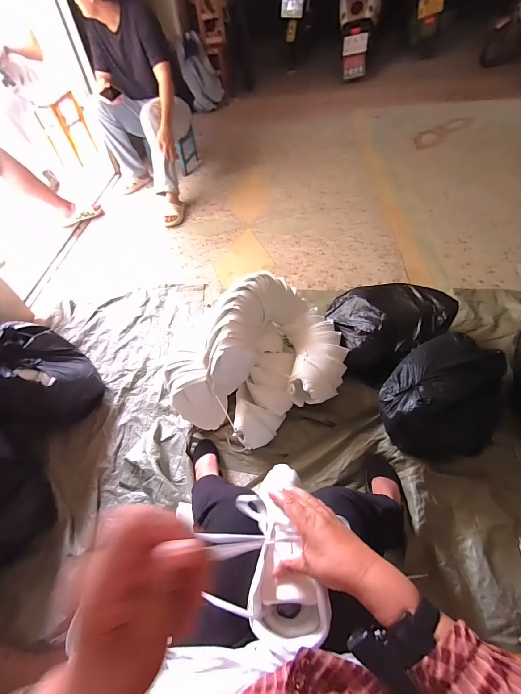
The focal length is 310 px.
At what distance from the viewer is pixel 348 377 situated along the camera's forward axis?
1.172 meters

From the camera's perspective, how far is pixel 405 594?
12.64 inches

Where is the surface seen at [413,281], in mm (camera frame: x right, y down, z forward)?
(769, -322, 1618)

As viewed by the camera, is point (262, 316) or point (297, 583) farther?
point (262, 316)

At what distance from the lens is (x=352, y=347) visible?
1144mm

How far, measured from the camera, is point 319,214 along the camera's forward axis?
196.7 centimetres

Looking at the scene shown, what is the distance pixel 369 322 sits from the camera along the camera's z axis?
3.723ft

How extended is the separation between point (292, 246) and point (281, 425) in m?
1.110

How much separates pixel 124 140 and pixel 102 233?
69.8 centimetres

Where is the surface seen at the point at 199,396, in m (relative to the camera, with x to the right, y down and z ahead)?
(-0.210, 0.174, 1.064)

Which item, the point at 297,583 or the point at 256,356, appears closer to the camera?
the point at 297,583

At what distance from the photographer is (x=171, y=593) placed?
16.3 cm

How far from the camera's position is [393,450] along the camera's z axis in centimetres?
94.3

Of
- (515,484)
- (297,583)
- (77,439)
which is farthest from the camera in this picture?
(77,439)

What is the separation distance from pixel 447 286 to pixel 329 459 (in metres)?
1.117

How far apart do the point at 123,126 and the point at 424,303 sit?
216.9cm

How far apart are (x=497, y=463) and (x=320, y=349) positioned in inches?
24.71

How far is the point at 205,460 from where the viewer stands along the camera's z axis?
0.948 meters

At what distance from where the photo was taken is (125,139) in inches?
85.60

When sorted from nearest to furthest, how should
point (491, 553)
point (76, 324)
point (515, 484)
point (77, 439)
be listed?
point (491, 553) → point (515, 484) → point (77, 439) → point (76, 324)

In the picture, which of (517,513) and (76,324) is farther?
(76,324)

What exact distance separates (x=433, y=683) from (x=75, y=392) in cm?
111.9

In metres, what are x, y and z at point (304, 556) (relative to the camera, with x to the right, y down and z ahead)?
(0.057, 0.271, 0.382)
